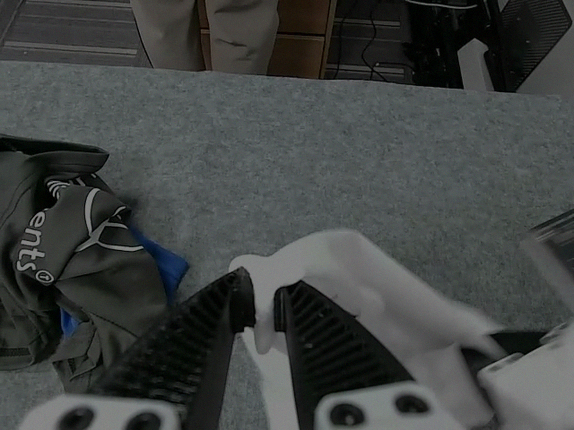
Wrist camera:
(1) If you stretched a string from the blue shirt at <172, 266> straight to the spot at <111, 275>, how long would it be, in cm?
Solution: 5.9 centimeters
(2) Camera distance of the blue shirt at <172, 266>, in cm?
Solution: 39.7 centimeters
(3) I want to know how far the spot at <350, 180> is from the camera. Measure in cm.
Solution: 42.7 centimeters
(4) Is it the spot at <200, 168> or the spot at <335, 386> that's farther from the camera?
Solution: The spot at <200, 168>
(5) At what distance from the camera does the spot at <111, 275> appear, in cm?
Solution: 35.6 centimeters
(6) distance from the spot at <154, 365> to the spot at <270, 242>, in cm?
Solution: 31.6 centimeters
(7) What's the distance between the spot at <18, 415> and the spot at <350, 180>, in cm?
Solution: 38.0 centimeters
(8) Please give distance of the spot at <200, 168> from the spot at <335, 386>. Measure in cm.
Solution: 38.3 centimeters
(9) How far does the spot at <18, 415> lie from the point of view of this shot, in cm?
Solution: 36.1 centimeters
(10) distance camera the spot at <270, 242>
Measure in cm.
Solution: 40.4 centimeters
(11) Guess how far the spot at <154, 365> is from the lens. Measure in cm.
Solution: 8.9 centimeters
